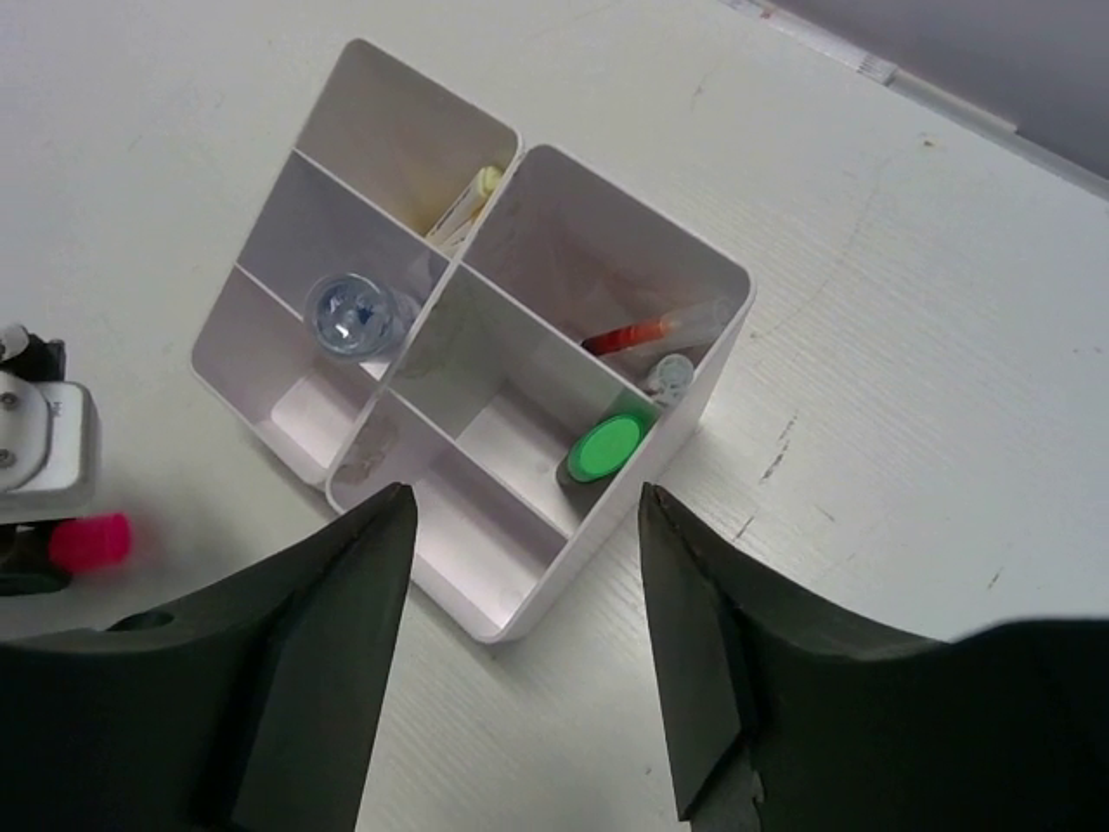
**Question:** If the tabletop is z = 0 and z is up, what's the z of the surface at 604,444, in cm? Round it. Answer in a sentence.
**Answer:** It's 11 centimeters up.

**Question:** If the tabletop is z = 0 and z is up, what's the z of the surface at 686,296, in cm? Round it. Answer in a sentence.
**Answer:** It's 11 centimeters up.

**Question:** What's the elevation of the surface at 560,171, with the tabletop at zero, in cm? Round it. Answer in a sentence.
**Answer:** It's 13 centimeters up.

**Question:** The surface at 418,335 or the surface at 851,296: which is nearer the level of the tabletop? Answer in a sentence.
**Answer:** It's the surface at 851,296.

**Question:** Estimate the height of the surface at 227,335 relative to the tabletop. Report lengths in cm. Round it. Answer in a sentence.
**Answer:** Its height is 7 centimeters.

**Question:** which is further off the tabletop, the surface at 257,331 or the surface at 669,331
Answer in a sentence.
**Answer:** The surface at 669,331 is higher.

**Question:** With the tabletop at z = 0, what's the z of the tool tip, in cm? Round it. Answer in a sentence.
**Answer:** The tips are 18 centimeters up.

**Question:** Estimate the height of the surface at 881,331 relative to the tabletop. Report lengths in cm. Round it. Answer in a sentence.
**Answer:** Its height is 0 centimeters.

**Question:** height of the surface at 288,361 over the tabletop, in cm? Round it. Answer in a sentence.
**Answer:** It's 2 centimeters up.

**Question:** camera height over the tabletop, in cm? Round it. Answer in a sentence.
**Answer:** The camera is at 32 centimeters.

